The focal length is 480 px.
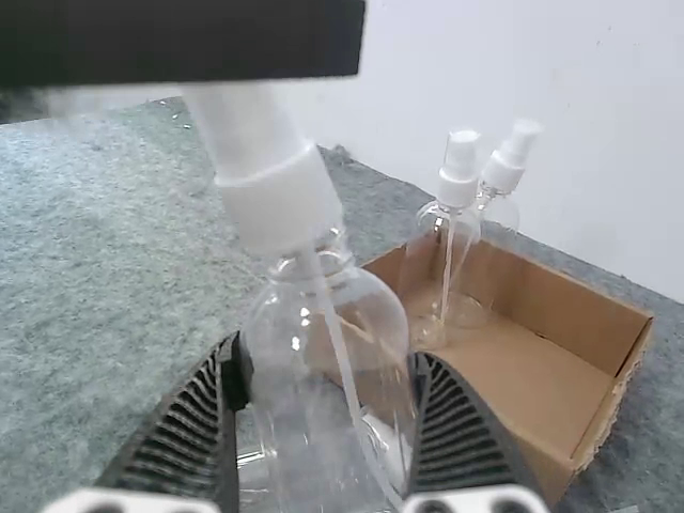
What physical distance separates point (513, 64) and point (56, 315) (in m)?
0.431

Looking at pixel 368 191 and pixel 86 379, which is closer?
pixel 86 379

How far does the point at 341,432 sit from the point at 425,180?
47.6 cm

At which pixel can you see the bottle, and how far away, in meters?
(322, 322), 0.110 meters

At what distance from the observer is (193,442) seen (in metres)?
0.094

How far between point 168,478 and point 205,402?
0.020m

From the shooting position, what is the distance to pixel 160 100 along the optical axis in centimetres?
71.6

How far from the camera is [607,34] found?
397 millimetres

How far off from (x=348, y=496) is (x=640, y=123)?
41.1cm

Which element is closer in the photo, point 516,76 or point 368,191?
point 516,76

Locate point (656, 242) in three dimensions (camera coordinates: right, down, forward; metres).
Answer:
(0.271, -0.014, 0.430)

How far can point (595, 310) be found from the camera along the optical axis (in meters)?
0.321

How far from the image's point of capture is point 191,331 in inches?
12.47

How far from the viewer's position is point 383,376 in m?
0.115

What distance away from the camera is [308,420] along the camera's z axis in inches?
4.64

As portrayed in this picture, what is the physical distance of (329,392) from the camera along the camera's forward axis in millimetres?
115

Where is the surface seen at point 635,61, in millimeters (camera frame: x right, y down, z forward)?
(230, -159, 391)
